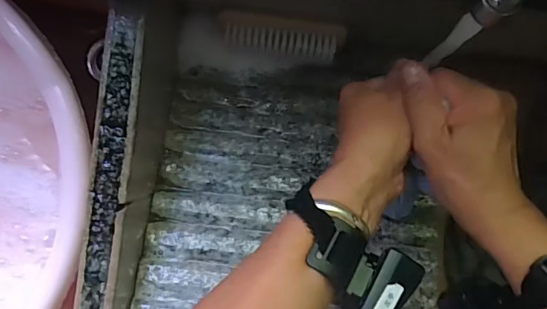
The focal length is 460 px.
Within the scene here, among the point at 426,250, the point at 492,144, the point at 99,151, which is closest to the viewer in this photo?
the point at 492,144

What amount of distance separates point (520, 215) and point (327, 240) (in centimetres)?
12.5

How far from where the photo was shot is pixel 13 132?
0.53 meters

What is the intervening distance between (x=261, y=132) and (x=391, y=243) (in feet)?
0.60

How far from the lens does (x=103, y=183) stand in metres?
0.40

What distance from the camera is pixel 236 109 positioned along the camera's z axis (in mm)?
514

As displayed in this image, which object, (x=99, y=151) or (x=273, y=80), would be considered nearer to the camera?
(x=99, y=151)

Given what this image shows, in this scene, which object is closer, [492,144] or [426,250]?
[492,144]

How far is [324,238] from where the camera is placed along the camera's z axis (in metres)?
0.29

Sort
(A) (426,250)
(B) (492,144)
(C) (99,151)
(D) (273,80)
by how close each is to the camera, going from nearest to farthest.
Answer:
(B) (492,144) → (C) (99,151) → (A) (426,250) → (D) (273,80)

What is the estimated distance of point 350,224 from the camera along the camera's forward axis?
298mm

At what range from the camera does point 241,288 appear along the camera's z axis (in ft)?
0.89

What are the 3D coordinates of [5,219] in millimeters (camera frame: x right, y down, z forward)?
(-293, 71, 531)

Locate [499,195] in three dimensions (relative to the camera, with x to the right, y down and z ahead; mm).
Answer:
(145, 27, 290)

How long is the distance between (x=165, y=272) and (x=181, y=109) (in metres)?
0.17

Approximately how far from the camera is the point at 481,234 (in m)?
0.30

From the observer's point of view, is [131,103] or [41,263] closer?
[131,103]

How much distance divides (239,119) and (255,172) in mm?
62

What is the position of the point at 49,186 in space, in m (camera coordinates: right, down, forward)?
(-0.250, 0.035, 0.538)

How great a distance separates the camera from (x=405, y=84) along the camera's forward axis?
1.088 feet

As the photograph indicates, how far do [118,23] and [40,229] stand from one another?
0.28 m

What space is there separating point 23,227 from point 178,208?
0.19m

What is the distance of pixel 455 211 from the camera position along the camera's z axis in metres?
0.31
